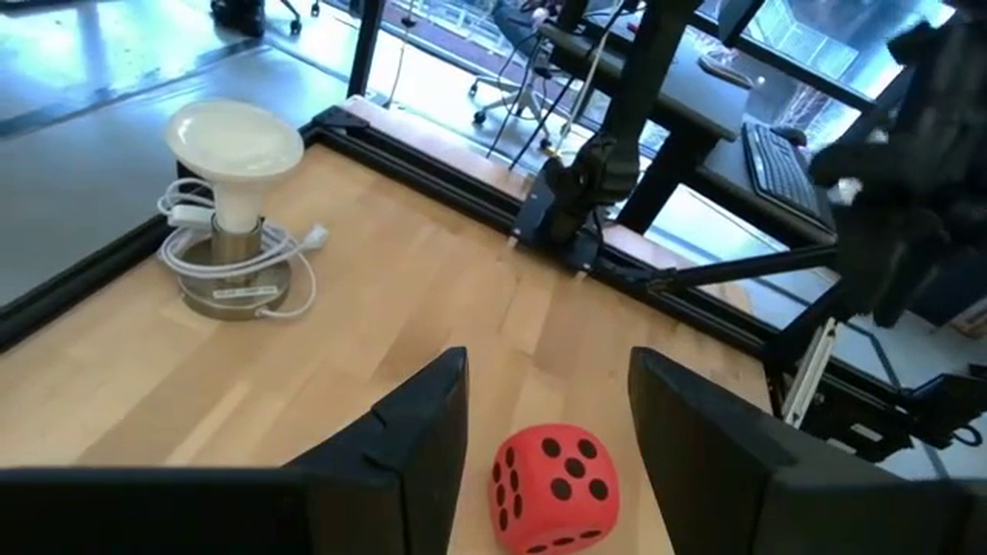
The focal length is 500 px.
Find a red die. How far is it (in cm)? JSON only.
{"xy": [552, 494], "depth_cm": 36.3}
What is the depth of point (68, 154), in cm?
178.6
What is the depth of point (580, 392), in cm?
55.9
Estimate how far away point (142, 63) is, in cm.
235.8
